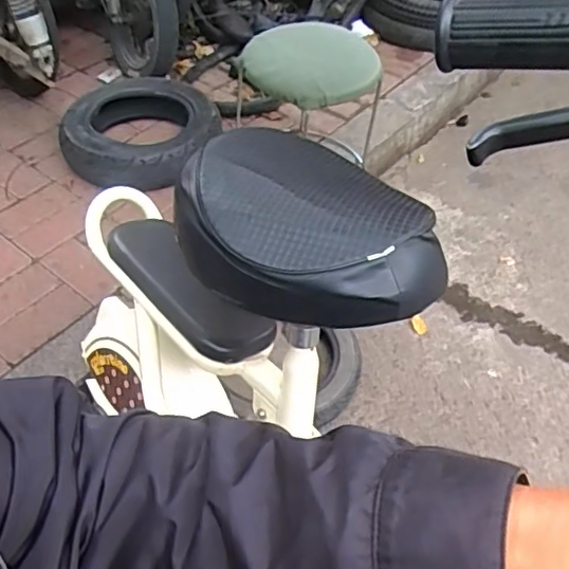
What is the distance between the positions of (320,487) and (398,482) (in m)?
0.031

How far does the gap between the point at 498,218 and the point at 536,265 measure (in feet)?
0.623

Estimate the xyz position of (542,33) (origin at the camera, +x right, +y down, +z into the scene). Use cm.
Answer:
(11.7, -11.4, 28.9)

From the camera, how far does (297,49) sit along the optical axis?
1288mm

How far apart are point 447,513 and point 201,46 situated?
1.818m

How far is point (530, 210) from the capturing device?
5.552 ft

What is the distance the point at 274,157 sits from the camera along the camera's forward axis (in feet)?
2.099

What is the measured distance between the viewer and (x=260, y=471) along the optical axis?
0.267 m

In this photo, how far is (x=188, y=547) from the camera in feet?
0.904

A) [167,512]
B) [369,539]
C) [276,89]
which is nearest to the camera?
[369,539]

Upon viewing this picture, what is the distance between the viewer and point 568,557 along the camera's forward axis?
0.625 feet

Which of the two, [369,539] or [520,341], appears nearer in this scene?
[369,539]

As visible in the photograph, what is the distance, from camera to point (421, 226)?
574 mm

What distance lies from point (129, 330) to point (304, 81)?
603mm

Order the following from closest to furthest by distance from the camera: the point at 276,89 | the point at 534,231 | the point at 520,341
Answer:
1. the point at 276,89
2. the point at 520,341
3. the point at 534,231

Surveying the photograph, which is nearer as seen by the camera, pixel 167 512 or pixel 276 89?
pixel 167 512

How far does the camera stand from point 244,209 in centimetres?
58.4

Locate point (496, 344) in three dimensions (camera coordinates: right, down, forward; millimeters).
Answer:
(452, 128, 1360)

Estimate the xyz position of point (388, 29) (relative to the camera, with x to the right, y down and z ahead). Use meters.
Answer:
(0.325, -0.804, 1.962)

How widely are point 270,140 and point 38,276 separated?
77.5 cm

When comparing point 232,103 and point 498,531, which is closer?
point 498,531

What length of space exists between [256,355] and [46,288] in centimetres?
63.5

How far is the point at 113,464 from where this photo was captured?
0.303m
